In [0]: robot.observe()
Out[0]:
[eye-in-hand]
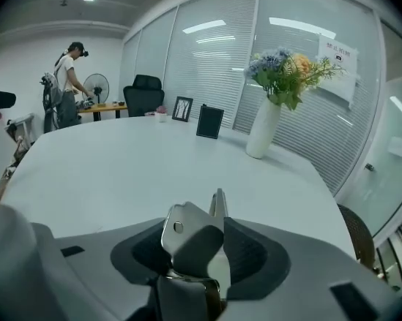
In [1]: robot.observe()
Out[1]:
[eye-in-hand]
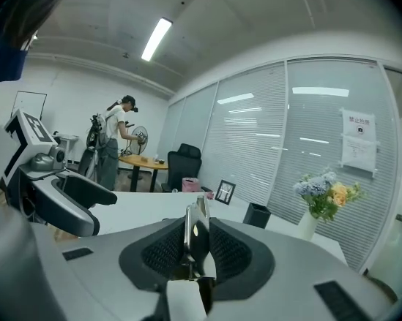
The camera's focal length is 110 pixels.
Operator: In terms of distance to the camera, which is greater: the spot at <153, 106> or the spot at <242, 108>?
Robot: The spot at <153, 106>, I'd say.
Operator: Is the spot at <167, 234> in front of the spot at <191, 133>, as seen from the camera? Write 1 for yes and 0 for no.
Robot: 1
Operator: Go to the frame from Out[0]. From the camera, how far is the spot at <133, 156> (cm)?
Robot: 21.2 cm or so.
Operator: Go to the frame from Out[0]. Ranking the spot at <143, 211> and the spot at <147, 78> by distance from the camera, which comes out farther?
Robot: I'd go with the spot at <147, 78>.
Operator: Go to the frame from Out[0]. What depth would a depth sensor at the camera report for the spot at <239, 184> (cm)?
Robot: The spot at <239, 184> sits about 19.8 cm away.
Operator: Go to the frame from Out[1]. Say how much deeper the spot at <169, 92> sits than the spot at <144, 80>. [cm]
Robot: About 58.6 cm.
